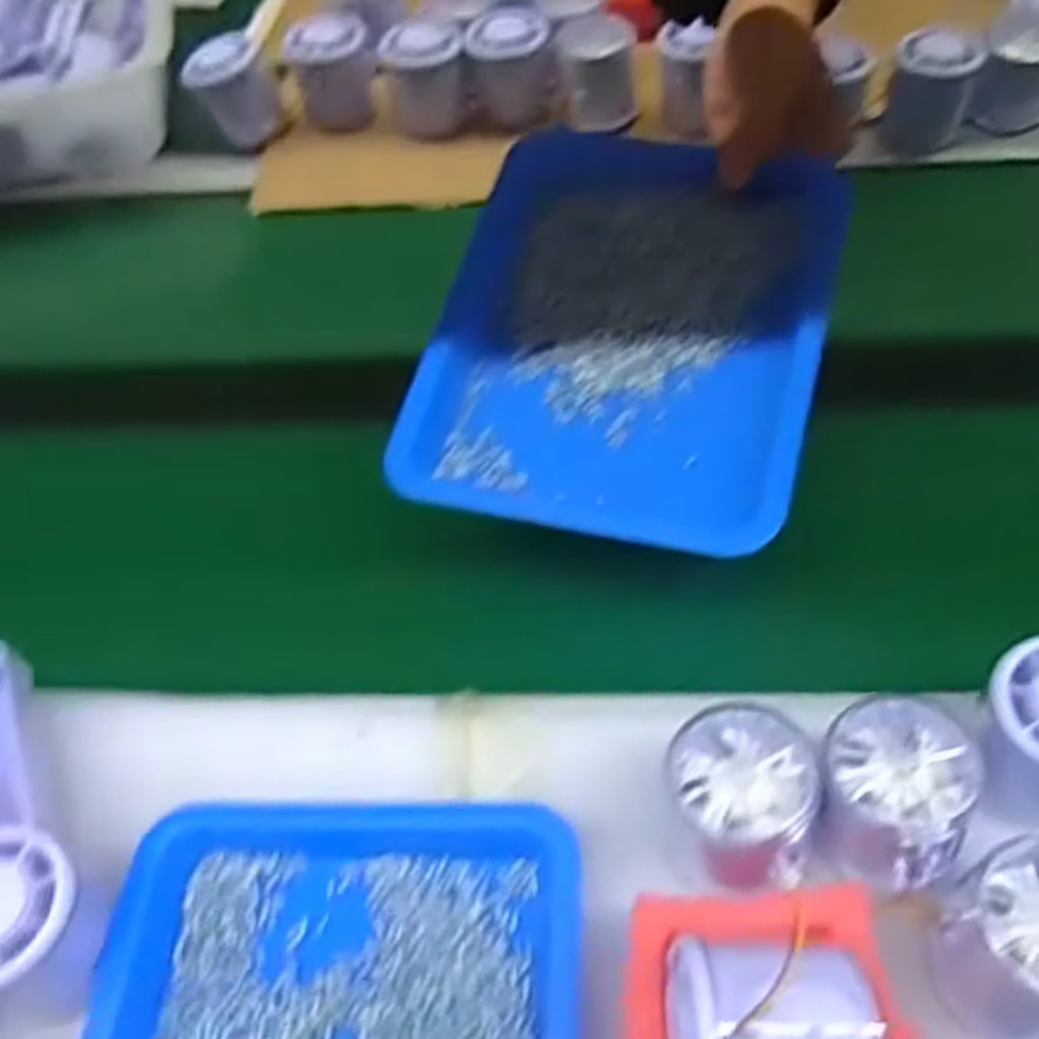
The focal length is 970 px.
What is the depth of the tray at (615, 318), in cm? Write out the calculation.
Edge pixels: (446, 301), (819, 370)
Actual size ≈ 17.9 cm
Size in the image = sqrt((819 - 446)^2 + (370 - 301)^2) = 379 px
Distance from the camera = focal length * actual size / size in the image = 970 * 17.9 / 379 = 45.8 cm
